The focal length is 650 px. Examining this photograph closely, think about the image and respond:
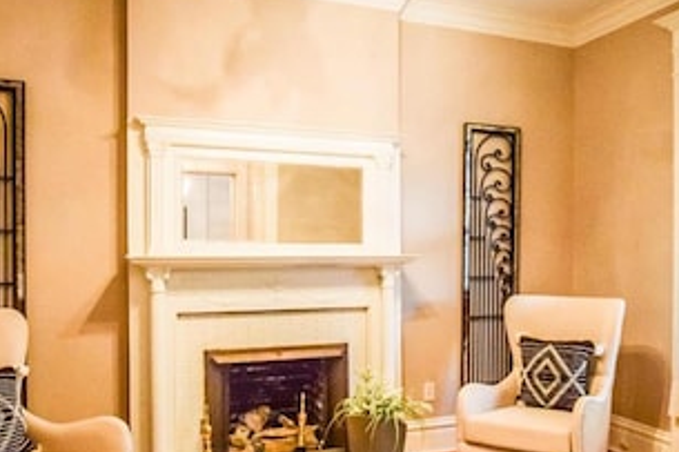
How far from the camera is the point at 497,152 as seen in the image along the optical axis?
4.37 meters

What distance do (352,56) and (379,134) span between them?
482mm

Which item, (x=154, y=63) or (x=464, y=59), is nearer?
(x=154, y=63)

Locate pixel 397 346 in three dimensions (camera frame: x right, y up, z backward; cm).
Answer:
(36, -73, -386)

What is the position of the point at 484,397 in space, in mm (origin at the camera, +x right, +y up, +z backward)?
(774, -909, -3311)

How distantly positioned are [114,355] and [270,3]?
2126 mm

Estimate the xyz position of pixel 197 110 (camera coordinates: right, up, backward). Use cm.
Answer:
(-75, 61, -365)

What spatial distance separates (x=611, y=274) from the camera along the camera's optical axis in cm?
415

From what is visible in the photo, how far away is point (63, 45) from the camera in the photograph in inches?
143

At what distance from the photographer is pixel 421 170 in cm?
421

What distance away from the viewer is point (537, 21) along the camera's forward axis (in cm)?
444

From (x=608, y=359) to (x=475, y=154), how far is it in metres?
1.68

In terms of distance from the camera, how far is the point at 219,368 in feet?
11.8

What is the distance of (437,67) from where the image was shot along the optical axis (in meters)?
4.27

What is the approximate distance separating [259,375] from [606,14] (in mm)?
3214

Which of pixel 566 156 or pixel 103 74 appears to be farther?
pixel 566 156

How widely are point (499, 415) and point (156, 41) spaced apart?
104 inches

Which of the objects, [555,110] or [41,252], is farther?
[555,110]

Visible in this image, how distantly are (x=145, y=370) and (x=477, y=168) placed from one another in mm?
2406

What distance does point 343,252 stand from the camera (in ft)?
12.4

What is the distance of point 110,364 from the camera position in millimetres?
3568
